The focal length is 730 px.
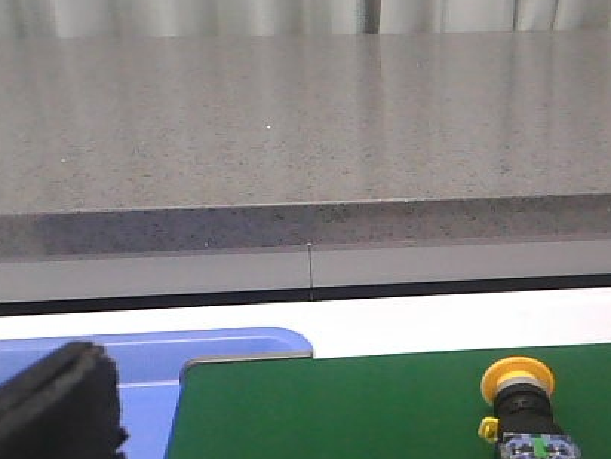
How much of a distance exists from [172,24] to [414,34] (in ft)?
1.274

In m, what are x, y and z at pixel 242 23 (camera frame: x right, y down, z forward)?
(-0.103, -0.339, 1.206)

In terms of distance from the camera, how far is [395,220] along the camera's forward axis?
0.602 metres

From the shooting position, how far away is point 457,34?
116.8 cm

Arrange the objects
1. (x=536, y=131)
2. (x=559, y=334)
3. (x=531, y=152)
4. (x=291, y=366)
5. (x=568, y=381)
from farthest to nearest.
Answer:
(x=536, y=131), (x=531, y=152), (x=559, y=334), (x=291, y=366), (x=568, y=381)

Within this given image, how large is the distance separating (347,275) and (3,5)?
2.799ft

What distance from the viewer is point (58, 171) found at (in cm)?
67.9

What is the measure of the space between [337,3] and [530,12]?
320mm

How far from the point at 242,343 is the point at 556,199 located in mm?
280

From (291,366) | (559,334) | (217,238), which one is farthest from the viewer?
(217,238)

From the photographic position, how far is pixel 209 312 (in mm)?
631

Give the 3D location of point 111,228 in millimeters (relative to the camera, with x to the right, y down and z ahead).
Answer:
(-155, -1, 606)

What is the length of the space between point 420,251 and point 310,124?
23.3 centimetres

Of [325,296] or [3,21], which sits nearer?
[325,296]

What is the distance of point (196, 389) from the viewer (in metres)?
0.432

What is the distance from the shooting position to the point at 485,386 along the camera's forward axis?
1.271 feet

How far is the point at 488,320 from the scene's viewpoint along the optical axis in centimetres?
59.2

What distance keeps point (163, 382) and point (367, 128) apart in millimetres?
350

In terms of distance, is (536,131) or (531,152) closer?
(531,152)

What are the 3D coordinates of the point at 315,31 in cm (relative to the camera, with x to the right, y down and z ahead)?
(1.6, -32.7, 120.5)

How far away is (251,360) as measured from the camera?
0.451 m

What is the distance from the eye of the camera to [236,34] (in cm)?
121.5

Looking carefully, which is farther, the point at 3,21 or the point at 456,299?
the point at 3,21
